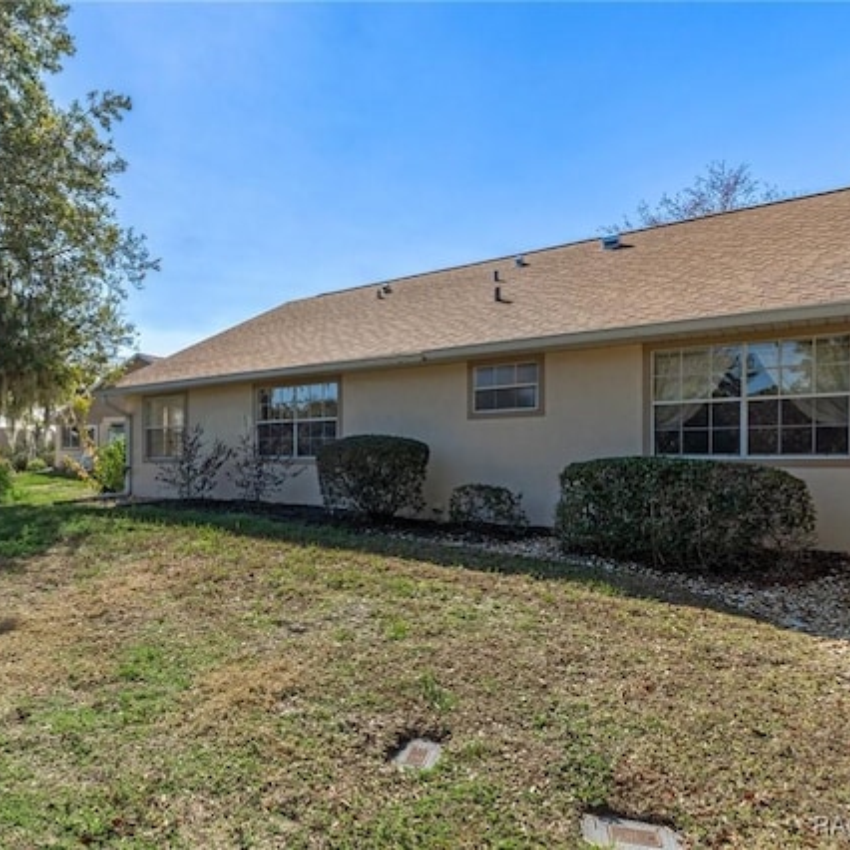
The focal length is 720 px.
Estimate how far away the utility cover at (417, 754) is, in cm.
354.5
